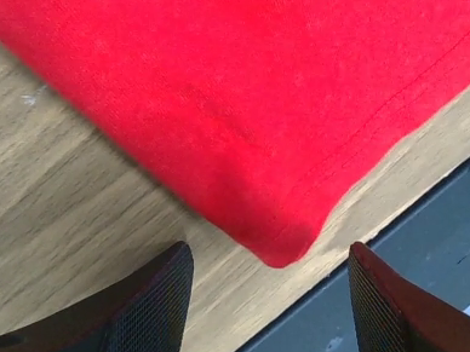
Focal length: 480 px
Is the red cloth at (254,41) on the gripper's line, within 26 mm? no
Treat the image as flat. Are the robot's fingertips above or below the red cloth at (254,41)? below
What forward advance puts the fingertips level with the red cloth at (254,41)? approx. 1.1 in
